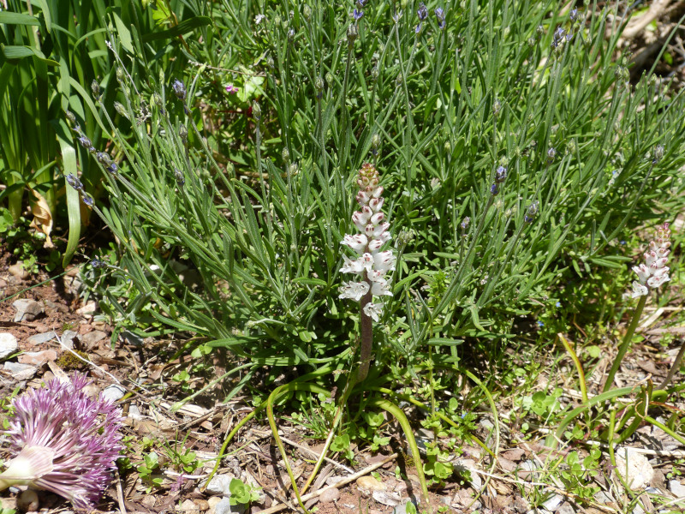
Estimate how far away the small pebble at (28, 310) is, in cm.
88.0
